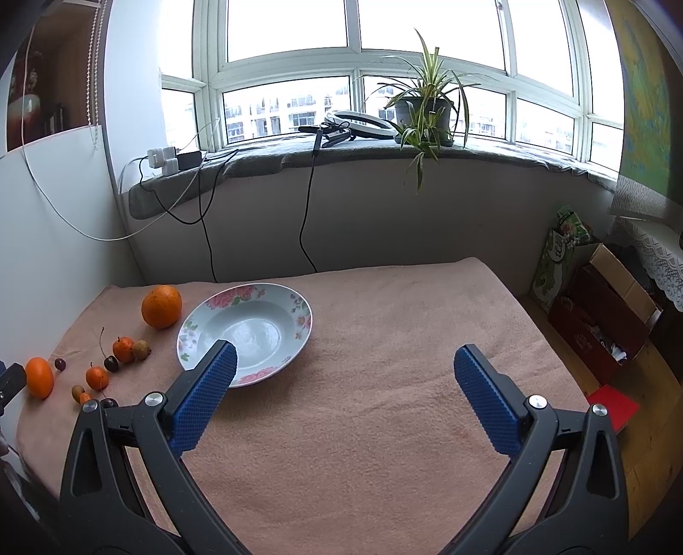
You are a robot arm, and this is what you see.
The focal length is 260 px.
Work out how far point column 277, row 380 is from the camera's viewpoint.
26.4 cm.
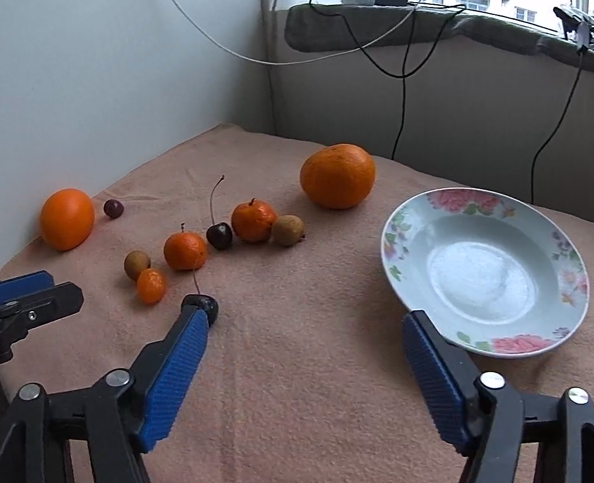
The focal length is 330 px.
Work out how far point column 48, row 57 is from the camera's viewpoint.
24.2 cm.
